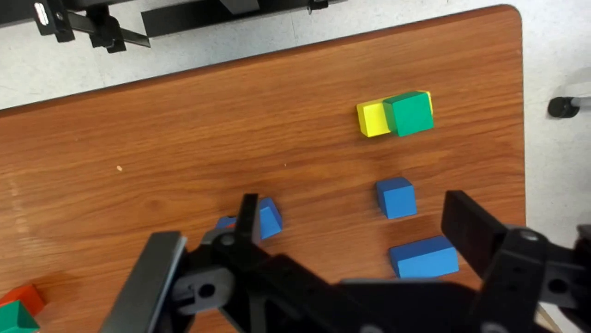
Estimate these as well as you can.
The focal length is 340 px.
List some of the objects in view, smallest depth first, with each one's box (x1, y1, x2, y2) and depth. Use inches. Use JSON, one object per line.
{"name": "green block", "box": [383, 91, 434, 136], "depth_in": 10.9}
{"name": "yellow block", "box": [357, 99, 390, 137], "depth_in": 12.1}
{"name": "blue block", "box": [259, 197, 283, 240], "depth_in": 12.9}
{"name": "blue block", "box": [376, 177, 417, 219], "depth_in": 12.9}
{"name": "blue block", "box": [389, 236, 459, 278], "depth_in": 13.6}
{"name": "red block", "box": [0, 284, 45, 316], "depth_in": 14.5}

